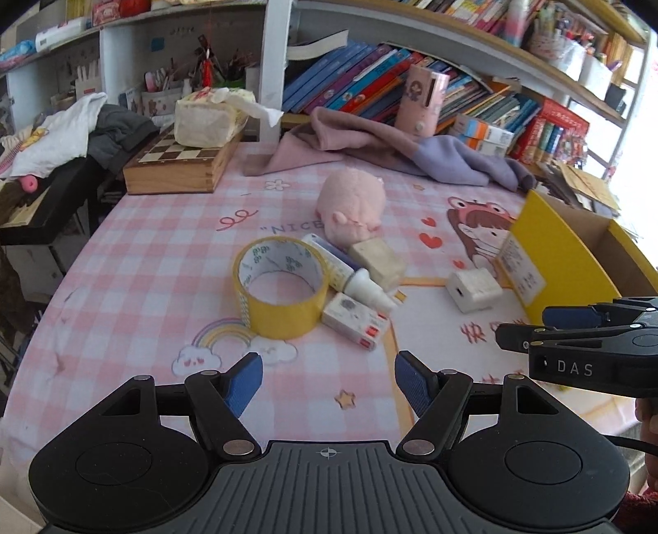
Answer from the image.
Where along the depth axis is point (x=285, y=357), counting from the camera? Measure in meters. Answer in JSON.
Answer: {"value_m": 0.249}
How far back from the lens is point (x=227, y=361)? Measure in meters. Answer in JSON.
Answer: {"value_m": 0.237}
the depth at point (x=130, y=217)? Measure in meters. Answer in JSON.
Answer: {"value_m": 0.349}
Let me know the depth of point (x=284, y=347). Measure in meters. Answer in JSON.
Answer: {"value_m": 0.255}
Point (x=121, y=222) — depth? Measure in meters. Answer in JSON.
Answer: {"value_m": 0.341}
